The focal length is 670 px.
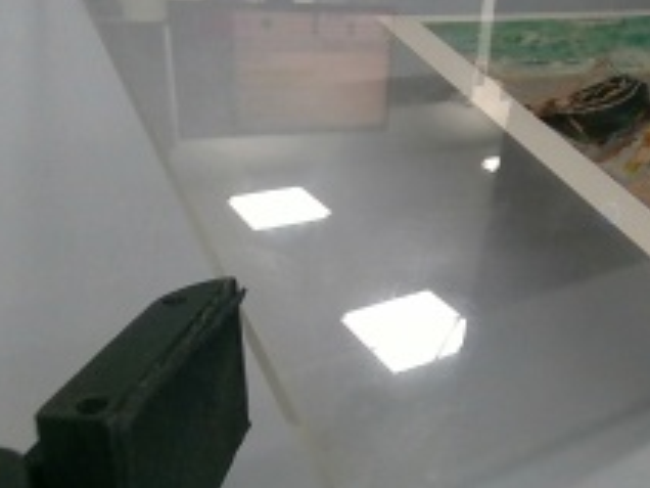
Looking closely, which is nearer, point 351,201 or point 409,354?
point 409,354

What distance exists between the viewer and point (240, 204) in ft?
0.581

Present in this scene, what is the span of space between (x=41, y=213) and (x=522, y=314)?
0.398 feet

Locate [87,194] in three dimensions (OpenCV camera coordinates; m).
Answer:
(-0.056, -0.011, 0.169)

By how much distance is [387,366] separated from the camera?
0.156 meters

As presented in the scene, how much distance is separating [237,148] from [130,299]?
5.5 cm

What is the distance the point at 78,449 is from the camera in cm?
6.6

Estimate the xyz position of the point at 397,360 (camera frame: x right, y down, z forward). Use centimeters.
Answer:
(1.8, 2.8, 15.8)

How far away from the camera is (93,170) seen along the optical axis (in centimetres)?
17.4

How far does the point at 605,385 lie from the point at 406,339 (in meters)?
0.056

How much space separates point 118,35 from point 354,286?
10.4cm

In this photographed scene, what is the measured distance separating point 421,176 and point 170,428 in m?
0.138

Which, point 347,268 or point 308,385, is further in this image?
point 347,268

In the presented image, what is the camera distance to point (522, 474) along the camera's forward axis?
0.479 ft

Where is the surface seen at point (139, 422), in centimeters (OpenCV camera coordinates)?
(-1.8, 1.8, 6.8)

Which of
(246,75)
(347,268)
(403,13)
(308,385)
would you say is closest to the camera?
(308,385)

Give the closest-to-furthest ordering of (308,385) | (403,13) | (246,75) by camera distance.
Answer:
(308,385) → (246,75) → (403,13)

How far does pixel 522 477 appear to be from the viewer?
145 mm

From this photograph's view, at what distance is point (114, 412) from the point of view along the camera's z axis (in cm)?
6.6

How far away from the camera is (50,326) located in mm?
146

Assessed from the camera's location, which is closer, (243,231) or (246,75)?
(243,231)

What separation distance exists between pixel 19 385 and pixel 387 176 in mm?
108

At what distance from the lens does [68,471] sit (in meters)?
0.067
